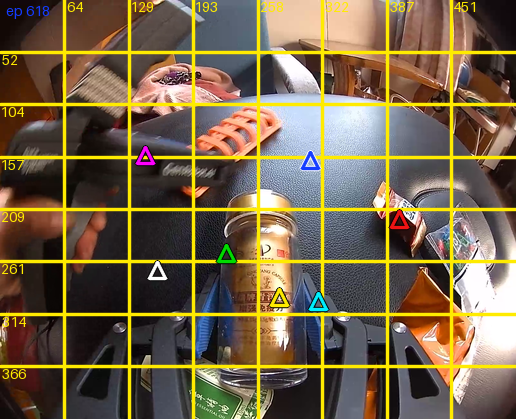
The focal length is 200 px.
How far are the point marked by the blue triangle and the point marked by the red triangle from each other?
10.4cm.
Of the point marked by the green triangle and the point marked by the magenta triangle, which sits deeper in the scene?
The point marked by the green triangle.
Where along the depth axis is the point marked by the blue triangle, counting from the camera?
18.7cm.
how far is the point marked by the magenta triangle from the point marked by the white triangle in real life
10.5cm.
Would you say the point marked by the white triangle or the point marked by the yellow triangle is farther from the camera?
The point marked by the white triangle.
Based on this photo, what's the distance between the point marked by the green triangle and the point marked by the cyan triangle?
6.0cm.
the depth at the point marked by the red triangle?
12.6cm.
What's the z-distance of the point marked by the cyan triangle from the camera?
9.3cm.
